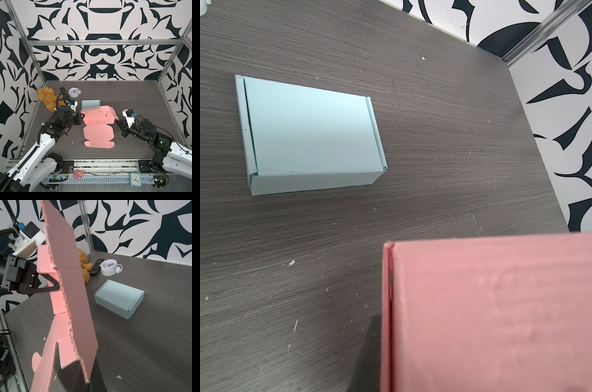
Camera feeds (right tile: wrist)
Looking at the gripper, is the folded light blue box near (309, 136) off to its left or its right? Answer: left
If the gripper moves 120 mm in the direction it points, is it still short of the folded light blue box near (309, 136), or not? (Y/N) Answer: Y
